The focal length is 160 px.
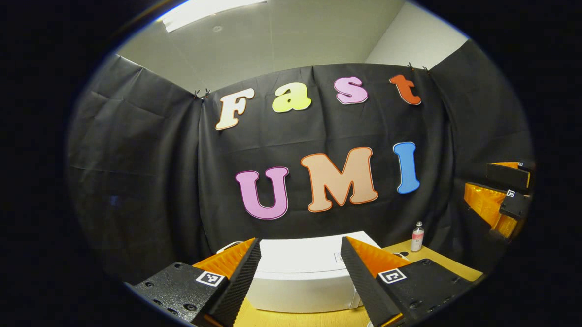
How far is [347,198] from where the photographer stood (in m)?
0.686

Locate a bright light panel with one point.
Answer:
[216, 4]

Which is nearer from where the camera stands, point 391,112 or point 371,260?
point 371,260

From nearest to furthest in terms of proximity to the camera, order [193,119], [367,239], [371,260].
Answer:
[371,260], [367,239], [193,119]

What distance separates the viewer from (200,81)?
1.787 metres

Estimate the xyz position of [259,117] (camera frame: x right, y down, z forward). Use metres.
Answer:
(-0.179, -0.293, 0.844)

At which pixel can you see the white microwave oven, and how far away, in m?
[304,279], 0.266 m

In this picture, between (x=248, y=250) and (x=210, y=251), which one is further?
(x=210, y=251)

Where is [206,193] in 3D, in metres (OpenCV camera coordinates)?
(-0.500, 0.197, 0.820)

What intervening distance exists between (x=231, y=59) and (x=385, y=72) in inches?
76.75

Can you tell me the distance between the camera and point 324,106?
2.558 ft

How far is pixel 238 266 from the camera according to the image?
0.087 m

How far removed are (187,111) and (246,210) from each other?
817mm

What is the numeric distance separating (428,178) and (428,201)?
0.149 meters

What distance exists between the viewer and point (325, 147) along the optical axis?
2.428 feet

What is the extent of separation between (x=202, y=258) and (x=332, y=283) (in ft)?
2.813

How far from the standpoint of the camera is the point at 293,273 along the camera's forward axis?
299 mm

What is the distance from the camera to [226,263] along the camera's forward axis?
90mm

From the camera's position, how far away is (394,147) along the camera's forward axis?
2.198 feet
